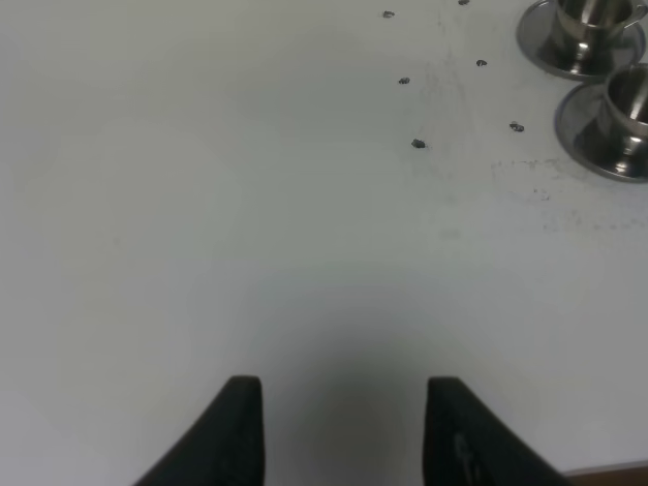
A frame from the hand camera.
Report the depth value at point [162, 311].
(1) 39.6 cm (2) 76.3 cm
(1) 39.6 cm

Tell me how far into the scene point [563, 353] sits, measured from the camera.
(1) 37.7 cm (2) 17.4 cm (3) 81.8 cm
(1) 37.7 cm

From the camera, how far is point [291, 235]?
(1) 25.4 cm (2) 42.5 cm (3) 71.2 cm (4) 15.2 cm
(2) 42.5 cm

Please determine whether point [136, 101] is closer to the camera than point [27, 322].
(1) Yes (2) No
(2) No

